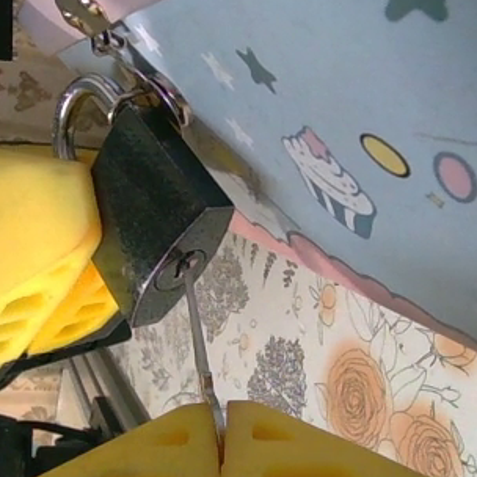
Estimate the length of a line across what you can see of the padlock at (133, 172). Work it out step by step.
Real size ≈ 4.6 cm
Edges: (87, 76), (185, 278)
Size in pixels = √((185 − 87)² + (278 − 76)²) = 225 px
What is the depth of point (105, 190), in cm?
11.8
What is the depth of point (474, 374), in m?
0.182
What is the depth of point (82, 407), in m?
0.648
